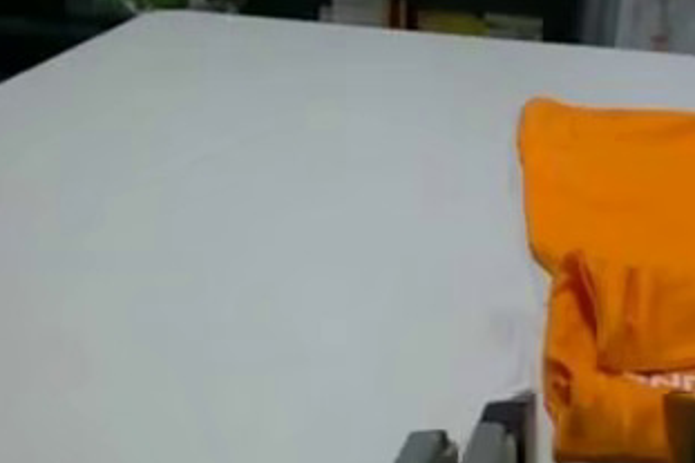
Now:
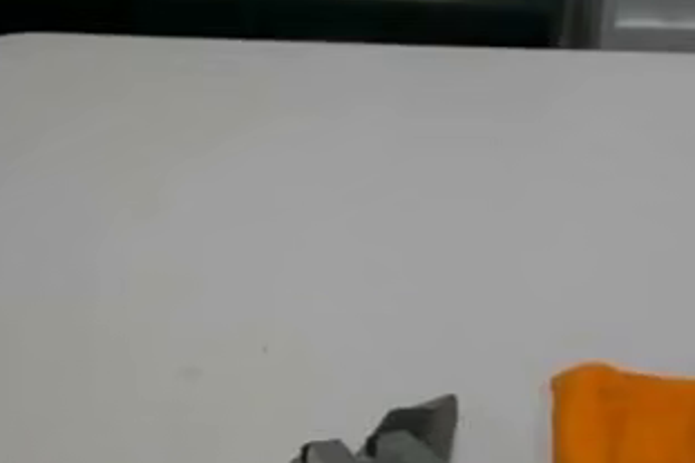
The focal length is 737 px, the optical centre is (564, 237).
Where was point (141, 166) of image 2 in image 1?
[256, 68]
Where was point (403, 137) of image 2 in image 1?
[418, 69]
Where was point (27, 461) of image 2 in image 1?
[201, 156]
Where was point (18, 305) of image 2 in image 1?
[190, 110]
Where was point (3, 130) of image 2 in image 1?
[172, 48]
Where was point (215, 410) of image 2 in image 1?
[297, 150]
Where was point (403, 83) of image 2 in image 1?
[422, 48]
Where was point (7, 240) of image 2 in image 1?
[181, 88]
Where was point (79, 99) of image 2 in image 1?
[216, 39]
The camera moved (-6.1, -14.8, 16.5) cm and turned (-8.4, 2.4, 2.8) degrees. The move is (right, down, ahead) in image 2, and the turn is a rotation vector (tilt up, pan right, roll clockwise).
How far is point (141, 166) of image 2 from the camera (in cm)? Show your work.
Same point in image 1: (256, 68)
Lens distortion: small
Corrected for the turn = (256, 68) rotated by (8.4, -2.4, -2.8) degrees = (193, -38)
Shift in y = -38 - 166 = -204 px
Pixels from centre = -38 - 237 = -275 px
Depth = (focal length * move down - pixels from centre * move ahead) / shift = (737 * (-14.8) - (-275) * 16.5) / (-204) = (-10907.6 - (-4537.5)) / (-204) = -6370.1 / (-204) = 31.2 cm
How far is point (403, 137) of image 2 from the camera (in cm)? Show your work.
Same point in image 1: (418, 69)
Lens distortion: small
Corrected for the turn = (418, 69) rotated by (8.4, -2.4, -2.8) degrees = (367, -43)
Shift in y = -43 - 137 = -180 px
Pixels from centre = -43 - 237 = -280 px
Depth = (focal length * move down - pixels from centre * move ahead) / shift = (737 * (-14.8) - (-280) * 16.5) / (-180) = (-10907.6 - (-4620)) / (-180) = -6287.6 / (-180) = 34.9 cm
